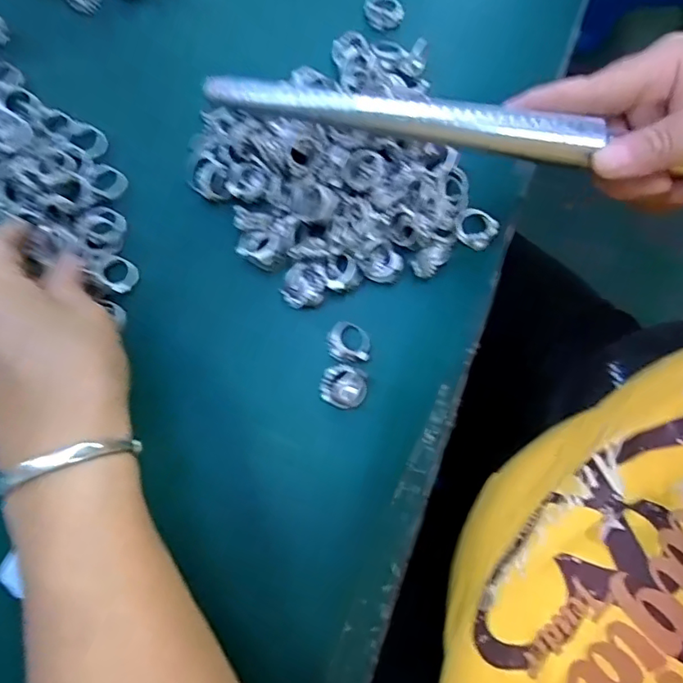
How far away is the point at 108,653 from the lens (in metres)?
0.19

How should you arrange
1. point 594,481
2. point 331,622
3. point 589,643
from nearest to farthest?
1. point 589,643
2. point 594,481
3. point 331,622

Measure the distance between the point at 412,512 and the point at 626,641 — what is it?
12.3 cm

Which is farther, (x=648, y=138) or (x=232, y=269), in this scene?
(x=232, y=269)

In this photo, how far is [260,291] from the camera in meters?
0.31

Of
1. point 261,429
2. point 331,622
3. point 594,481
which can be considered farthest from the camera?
point 261,429

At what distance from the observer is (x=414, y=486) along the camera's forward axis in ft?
0.95

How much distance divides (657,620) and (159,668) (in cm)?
17.3

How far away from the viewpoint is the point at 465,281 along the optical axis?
0.32 m

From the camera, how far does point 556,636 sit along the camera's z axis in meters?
0.19

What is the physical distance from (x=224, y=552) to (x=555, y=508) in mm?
169

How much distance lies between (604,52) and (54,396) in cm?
135.3

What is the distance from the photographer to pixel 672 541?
0.19 meters

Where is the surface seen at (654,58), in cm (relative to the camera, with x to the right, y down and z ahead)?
(14.0, -12.6, 23.6)

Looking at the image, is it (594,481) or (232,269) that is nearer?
(594,481)

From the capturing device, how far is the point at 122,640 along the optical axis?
7.44 inches

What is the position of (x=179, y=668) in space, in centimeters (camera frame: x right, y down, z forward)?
(-6.0, 12.1, 19.6)

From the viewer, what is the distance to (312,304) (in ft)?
0.99

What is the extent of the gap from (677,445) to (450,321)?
5.17 inches

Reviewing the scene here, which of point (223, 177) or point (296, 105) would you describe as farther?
point (223, 177)

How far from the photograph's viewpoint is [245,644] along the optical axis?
0.866 ft

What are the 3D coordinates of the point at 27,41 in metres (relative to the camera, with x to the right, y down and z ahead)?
(-0.203, -0.194, 0.341)

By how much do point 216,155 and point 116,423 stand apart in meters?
0.18
